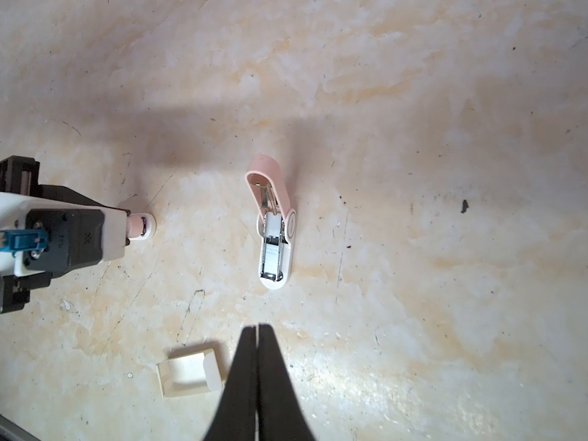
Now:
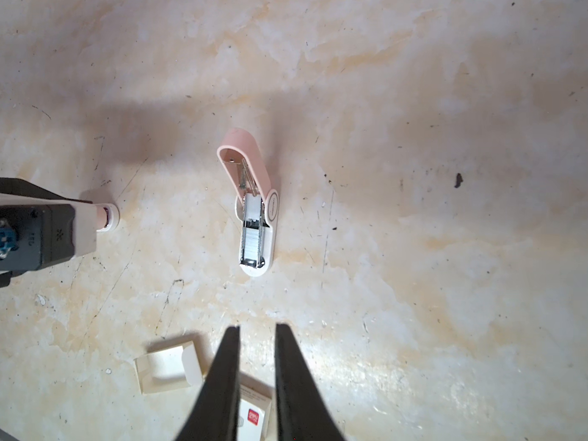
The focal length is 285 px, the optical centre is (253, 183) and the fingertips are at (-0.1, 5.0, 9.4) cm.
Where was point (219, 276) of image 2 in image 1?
[239, 287]
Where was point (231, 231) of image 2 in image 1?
[250, 246]
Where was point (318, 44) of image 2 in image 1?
[334, 76]
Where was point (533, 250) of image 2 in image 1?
[534, 273]
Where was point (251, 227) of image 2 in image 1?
[271, 243]
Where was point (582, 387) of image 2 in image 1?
[580, 403]
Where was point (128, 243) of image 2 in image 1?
[152, 254]
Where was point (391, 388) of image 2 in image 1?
[401, 398]
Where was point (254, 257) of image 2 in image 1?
[273, 271]
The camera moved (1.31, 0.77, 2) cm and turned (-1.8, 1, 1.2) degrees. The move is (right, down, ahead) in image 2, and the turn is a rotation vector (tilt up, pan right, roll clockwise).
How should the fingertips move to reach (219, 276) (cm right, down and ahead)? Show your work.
In image 1: (239, 287)
Lens distortion: small
With the camera's turn undone = (239, 287) rotated by (1.8, -1, -1.2) degrees = (236, 277)
Shift in x = 236 − 219 = 17 px
Pixels from centre = 236 − 253 = -17 px
Depth = (focal length × move right − pixels from centre × move ahead) / shift = (285 × 1.31 − (-17) × 2) / 17 = (373.35 − (-34)) / 17 = 407.35 / 17 = 24.0 cm
Right of the camera ≈ -2.8 cm
Down from the camera ≈ 7.3 cm
From the fingertips = (right, down, depth) − fingertips = (-2.8, 7.3, 24.0) − (-0.1, 5.0, 9.4) = (-2.7, 2.3, 14.6) cm
Between the fingers? no
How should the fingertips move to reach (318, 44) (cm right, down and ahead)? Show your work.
In image 1: (334, 76)
Lens distortion: small
With the camera's turn undone = (334, 76) rotated by (1.8, -1, -1.2) degrees = (327, 65)
Shift in y = 65 − 44 = 21 px
Pixels from centre = 65 − 183 = -118 px
Depth = (focal length × move down − pixels from centre × move ahead) / shift = (285 × 0.77 − (-118) × 2) / 21 = (219.45 − (-236)) / 21 = 455.45 / 21 = 21.7 cm
Right of the camera ≈ 4.9 cm
Down from the camera ≈ -9.9 cm
From the fingertips = (right, down, depth) − fingertips = (4.9, -9.9, 21.7) − (-0.1, 5.0, 9.4) = (5.0, -14.9, 12.3) cm
Between the fingers? no
